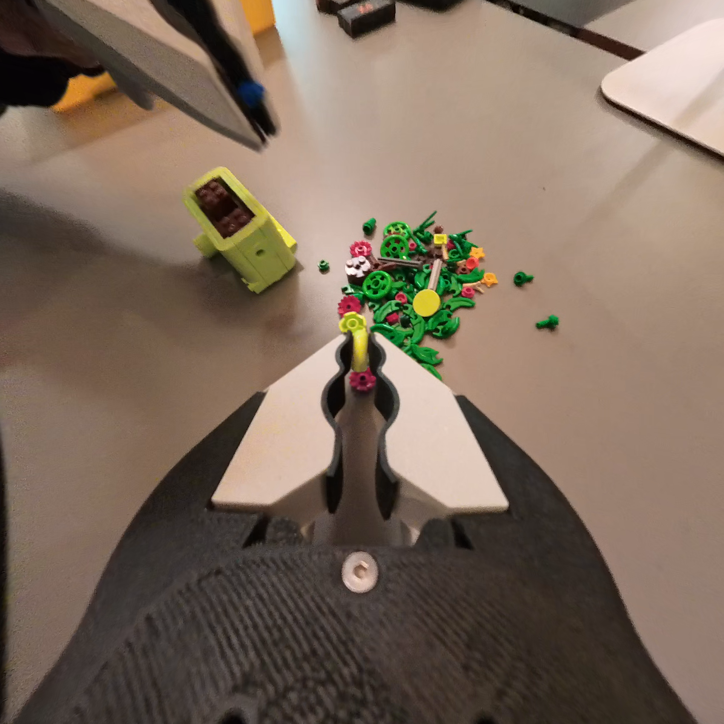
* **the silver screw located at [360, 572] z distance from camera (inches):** 2.1
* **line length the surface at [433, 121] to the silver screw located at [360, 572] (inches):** 12.7
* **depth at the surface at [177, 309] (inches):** 8.1
